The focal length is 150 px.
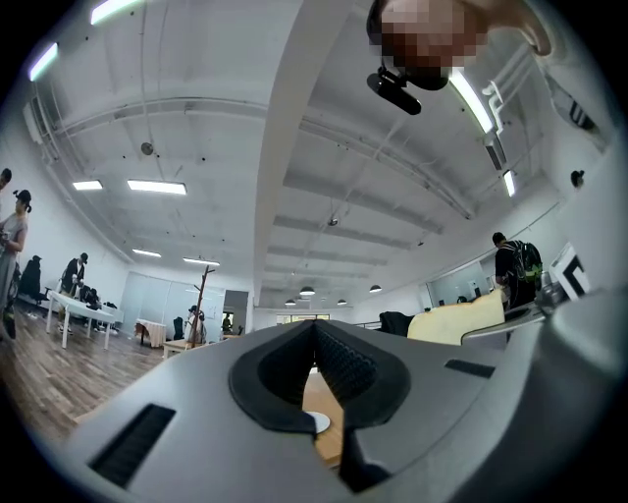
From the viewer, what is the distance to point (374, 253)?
5.932 m

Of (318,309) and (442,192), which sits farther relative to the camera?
(318,309)

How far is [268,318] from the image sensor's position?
5.731 meters

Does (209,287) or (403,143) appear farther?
(209,287)

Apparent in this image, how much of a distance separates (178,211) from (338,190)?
13.756 ft

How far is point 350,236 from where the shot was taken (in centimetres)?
454.6

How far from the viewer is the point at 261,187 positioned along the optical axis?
117.7cm

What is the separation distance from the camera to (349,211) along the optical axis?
12.332ft

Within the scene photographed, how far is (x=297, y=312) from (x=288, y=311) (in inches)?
15.49

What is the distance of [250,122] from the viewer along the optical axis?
1.745 metres

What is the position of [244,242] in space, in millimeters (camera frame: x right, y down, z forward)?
(-2255, -236, 4700)

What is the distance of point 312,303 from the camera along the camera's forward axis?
660.1cm

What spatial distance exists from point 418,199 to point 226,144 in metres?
4.444

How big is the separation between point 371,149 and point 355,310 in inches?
262.46

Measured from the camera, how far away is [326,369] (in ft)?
0.274

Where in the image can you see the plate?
(321,424)

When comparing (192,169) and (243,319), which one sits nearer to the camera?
(192,169)

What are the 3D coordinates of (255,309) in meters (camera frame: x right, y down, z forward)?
(-2.364, 2.525, 5.710)
